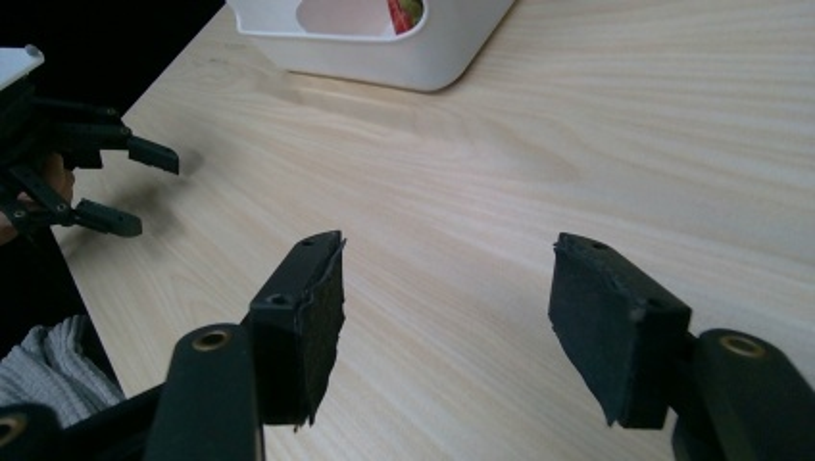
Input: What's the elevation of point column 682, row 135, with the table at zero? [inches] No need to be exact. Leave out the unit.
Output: 0
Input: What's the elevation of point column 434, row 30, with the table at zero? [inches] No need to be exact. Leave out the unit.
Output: 2
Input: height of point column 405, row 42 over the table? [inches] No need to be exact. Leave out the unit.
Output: 2
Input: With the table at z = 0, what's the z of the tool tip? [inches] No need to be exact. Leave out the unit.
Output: 3
